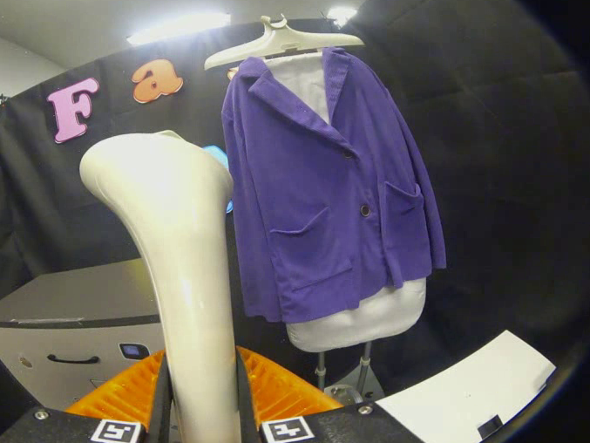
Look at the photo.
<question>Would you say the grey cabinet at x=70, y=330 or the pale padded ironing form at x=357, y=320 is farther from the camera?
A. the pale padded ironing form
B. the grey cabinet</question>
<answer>A. the pale padded ironing form</answer>
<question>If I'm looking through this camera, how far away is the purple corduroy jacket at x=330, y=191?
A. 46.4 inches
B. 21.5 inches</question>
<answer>B. 21.5 inches</answer>
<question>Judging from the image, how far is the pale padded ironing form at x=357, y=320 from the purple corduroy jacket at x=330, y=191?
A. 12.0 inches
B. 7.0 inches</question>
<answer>A. 12.0 inches</answer>
